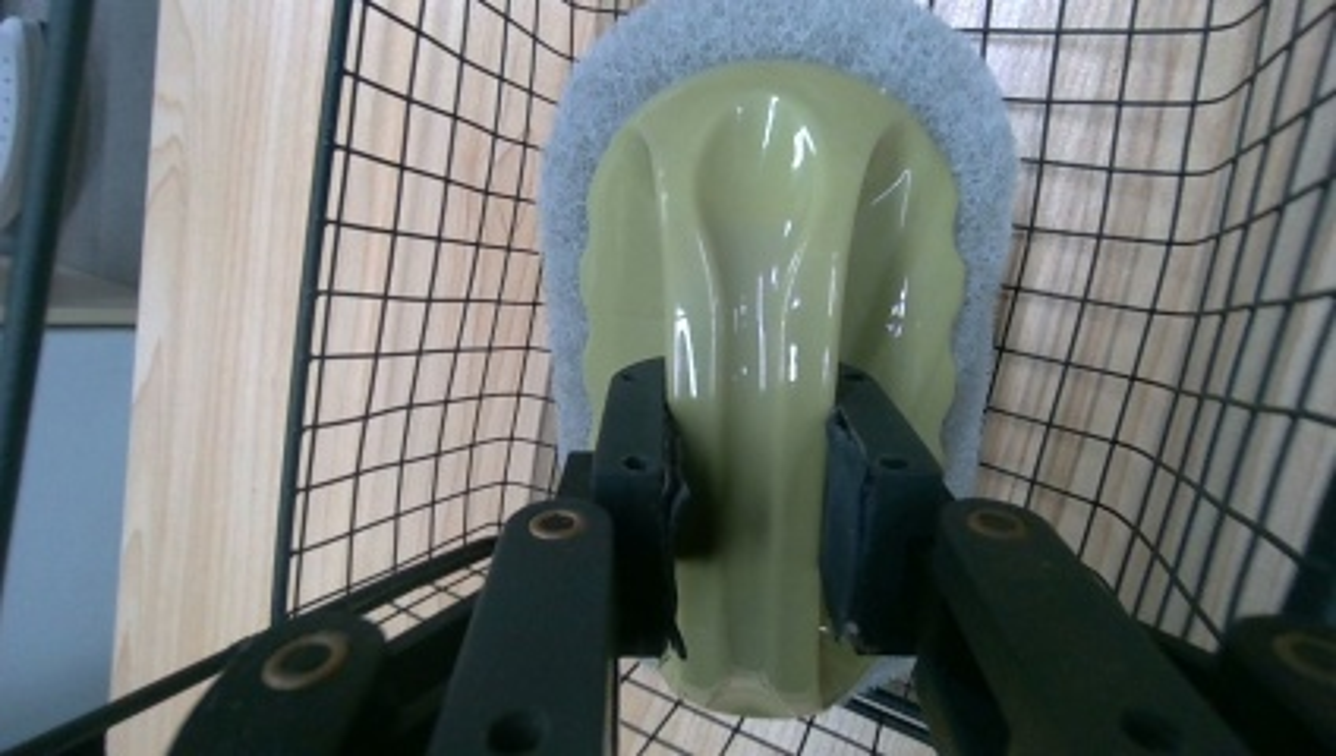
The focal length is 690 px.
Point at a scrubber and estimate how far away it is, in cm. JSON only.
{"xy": [783, 165], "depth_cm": 8.9}
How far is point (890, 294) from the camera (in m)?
0.101
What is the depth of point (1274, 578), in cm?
13.4
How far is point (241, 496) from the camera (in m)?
0.266
